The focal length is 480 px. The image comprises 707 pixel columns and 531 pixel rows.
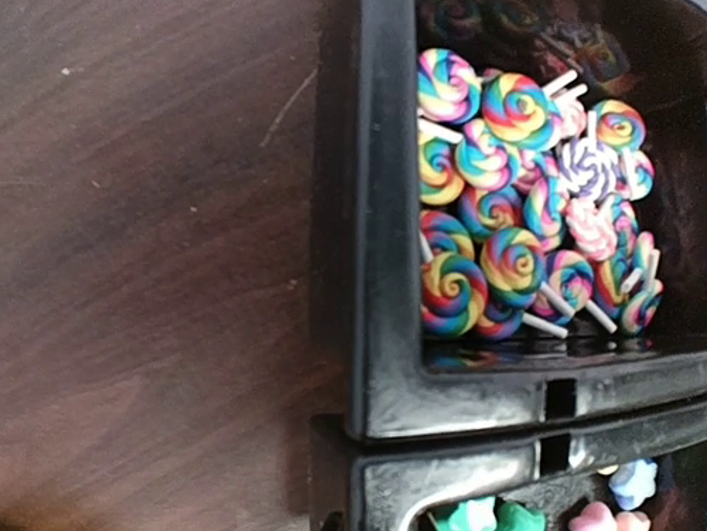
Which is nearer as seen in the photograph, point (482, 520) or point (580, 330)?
point (482, 520)

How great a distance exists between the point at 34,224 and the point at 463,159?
0.17 meters

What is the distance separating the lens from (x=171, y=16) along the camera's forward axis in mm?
179

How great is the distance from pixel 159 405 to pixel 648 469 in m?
0.20

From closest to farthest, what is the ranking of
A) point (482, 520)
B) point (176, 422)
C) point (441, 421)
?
point (441, 421) < point (482, 520) < point (176, 422)

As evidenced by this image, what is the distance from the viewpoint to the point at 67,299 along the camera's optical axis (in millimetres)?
175

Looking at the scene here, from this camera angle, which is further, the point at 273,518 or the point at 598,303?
the point at 273,518

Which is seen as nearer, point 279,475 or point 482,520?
point 482,520

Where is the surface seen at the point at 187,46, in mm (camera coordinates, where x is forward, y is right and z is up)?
(180, -71, 93)

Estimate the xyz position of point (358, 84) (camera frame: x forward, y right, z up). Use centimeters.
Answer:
(7.2, 0.1, 2.9)

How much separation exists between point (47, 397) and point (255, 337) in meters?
0.10

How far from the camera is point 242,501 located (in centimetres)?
18.4

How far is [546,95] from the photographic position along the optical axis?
0.16 metres

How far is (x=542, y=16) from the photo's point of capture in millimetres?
131

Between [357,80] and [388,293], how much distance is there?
0.03 metres

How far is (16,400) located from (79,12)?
17.6 centimetres

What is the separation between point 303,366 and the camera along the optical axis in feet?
0.62

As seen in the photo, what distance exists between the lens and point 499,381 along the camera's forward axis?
69 millimetres

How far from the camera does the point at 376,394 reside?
0.210 feet

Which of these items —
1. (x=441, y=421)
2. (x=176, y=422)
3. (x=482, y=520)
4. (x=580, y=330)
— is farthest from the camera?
(x=176, y=422)

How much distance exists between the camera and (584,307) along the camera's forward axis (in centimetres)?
15.9

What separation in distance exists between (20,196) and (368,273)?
184 millimetres

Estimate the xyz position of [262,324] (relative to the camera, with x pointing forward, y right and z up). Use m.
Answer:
(0.185, -0.036, -0.023)
